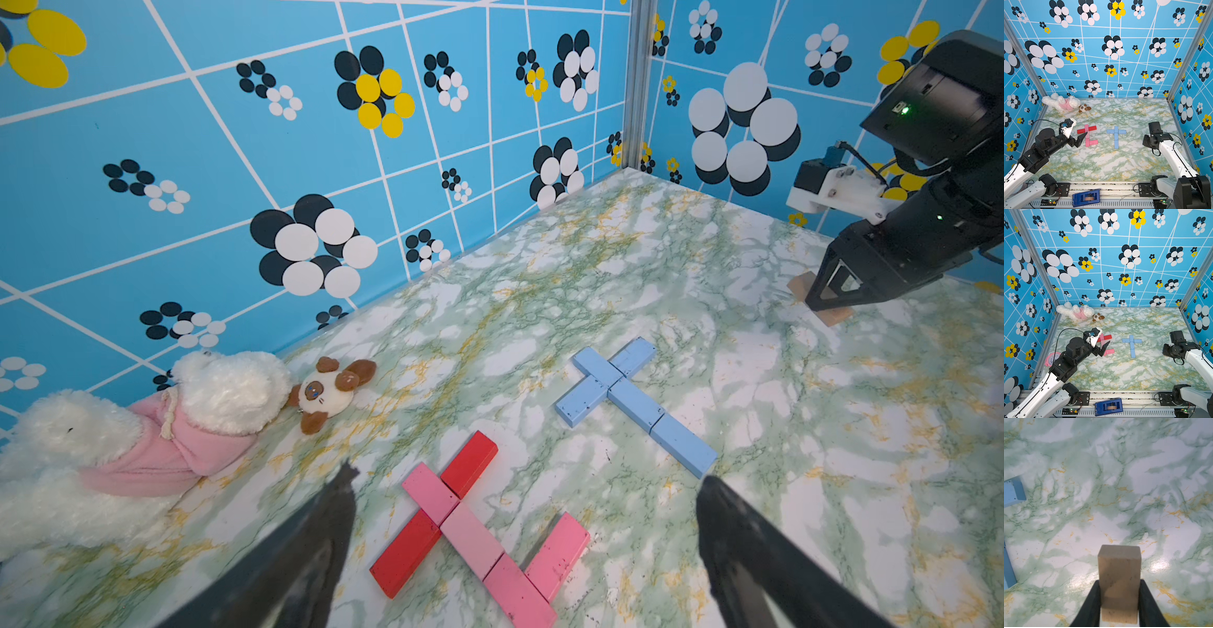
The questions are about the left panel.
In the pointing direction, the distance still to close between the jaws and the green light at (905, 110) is 0.222 m.
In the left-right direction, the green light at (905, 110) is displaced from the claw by 0.282 m to the right.
